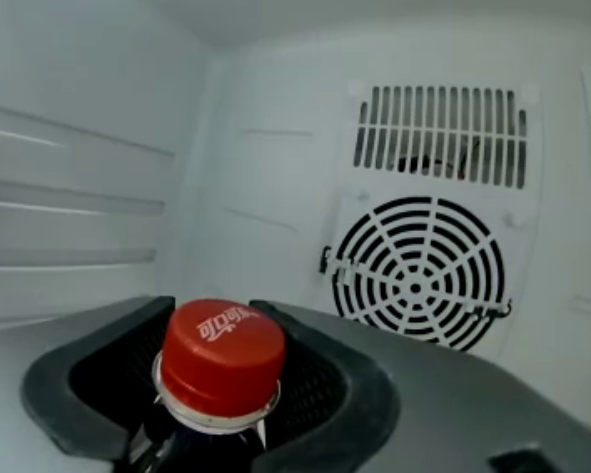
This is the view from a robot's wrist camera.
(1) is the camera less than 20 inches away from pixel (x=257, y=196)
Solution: yes
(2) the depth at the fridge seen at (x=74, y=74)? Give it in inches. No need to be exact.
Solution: About 4 inches from the camera.
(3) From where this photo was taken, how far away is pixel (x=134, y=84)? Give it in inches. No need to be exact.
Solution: Close to 5 inches.
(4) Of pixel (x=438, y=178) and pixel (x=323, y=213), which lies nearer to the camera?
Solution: Pretty sure it's pixel (x=438, y=178).
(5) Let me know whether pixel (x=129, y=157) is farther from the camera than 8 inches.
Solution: no
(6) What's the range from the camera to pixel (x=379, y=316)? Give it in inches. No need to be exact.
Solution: Roughly 6 inches.
